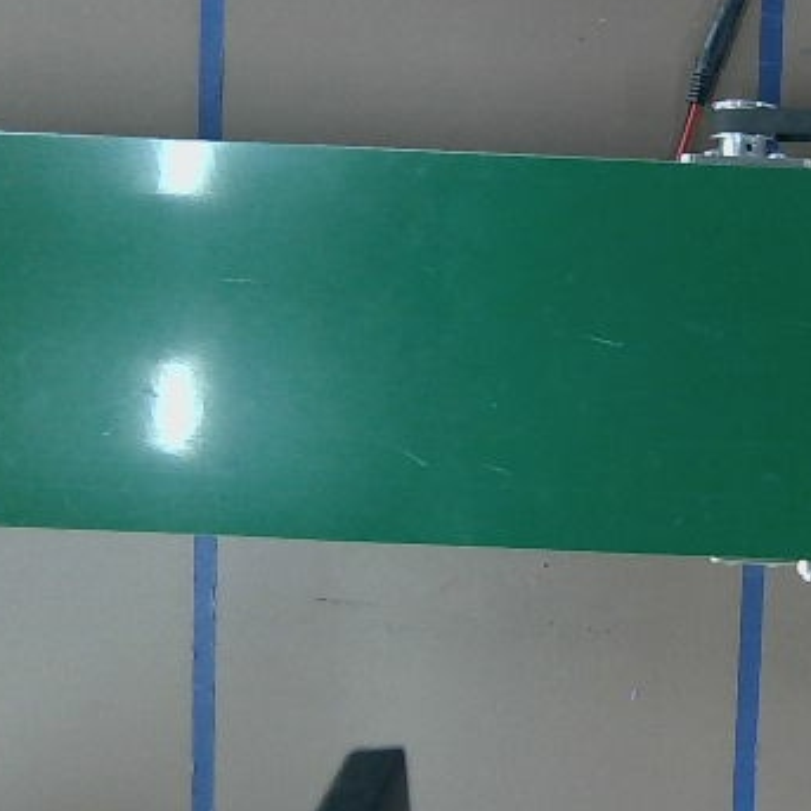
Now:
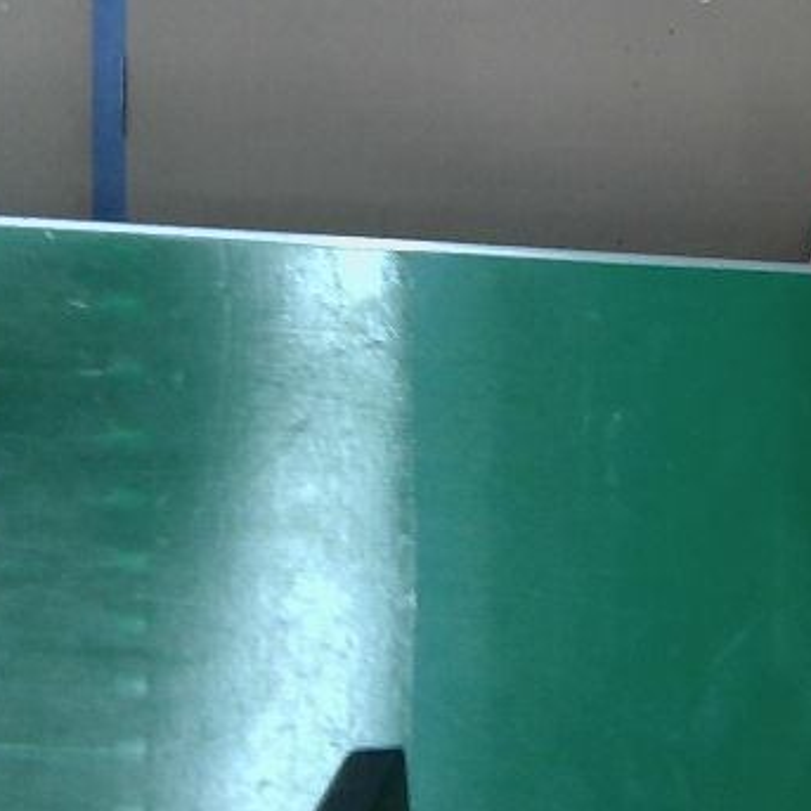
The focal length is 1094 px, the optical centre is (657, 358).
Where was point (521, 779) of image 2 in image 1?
[512, 465]
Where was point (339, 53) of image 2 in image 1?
[369, 50]
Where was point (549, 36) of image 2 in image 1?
[506, 41]
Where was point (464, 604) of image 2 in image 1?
[476, 362]
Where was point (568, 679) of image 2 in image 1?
[539, 403]
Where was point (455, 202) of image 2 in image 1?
[446, 144]
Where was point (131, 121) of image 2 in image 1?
[226, 94]
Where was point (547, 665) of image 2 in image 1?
[526, 396]
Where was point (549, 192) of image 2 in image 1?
[507, 138]
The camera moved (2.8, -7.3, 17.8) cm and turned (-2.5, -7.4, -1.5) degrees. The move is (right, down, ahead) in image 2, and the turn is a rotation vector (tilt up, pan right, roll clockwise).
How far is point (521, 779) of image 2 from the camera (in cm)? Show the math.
Match in image 1: (512, 465)
Lens distortion: small
With the camera's turn undone = (512, 465) rotated by (2.5, 7.4, 1.5) degrees = (652, 414)
Parallax in y = 414 - 779 = -365 px
Pixels from centre = 414 - 358 = 56 px
Depth = (focal length · move down - pixels from centre · move ahead) / parallax = (1094 · (-7.3) - 56 · 17.8) / (-365) = (-7986.2 - 996.8) / (-365) = -8983 / (-365) = 24.6 cm
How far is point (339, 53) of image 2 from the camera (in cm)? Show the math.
Match in image 1: (369, 50)
Lens distortion: small
With the camera's turn undone = (369, 50) rotated by (2.5, 7.4, 1.5) degrees = (522, 1)
Parallax in x = 522 - 339 = 183 px
Pixels from centre = 522 - 657 = -135 px
Depth = (focal length · move right - pixels from centre · move ahead) / parallax = (1094 · 2.8 - (-135) · 17.8) / 183 = (3063.2 - (-2403)) / 183 = 5466.2 / 183 = 29.9 cm
